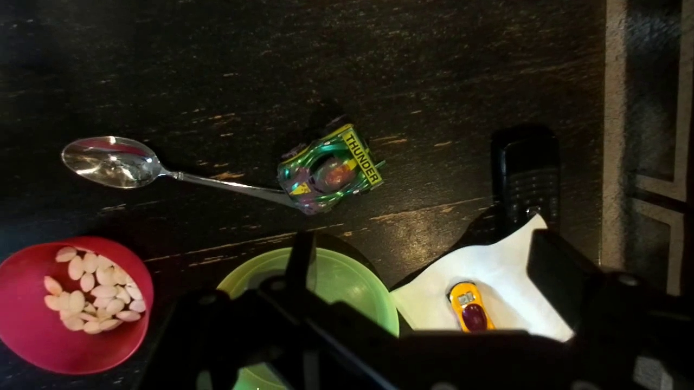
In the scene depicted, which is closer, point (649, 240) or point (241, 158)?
point (241, 158)

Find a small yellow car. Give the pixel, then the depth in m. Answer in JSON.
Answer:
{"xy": [469, 305], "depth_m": 0.382}

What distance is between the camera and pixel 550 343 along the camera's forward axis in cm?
9.4

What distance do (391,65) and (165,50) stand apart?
184 millimetres

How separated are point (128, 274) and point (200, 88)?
166 mm

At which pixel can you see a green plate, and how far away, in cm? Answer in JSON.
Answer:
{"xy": [358, 282], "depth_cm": 38.1}

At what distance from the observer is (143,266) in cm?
35.3

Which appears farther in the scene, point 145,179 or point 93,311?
point 93,311

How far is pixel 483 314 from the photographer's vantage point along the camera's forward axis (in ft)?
1.255

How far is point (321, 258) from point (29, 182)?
257 mm

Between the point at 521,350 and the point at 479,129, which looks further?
the point at 479,129

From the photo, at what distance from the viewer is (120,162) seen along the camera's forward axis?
0.321 m

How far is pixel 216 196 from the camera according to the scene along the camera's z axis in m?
0.353

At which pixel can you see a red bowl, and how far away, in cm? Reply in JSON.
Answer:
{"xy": [32, 319], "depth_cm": 34.5}

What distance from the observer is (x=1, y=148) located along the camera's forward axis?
1.074ft

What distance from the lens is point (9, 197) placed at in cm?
33.9

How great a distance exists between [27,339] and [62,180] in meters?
0.138

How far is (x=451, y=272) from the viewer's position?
38.6 centimetres

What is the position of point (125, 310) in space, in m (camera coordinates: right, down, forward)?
(-0.206, 0.105, 0.368)

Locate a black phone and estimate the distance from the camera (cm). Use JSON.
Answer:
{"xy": [526, 174], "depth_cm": 34.9}

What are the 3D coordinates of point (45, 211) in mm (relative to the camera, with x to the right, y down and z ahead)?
(-262, 12, 345)

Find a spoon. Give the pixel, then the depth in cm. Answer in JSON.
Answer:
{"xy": [233, 187], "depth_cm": 35.1}
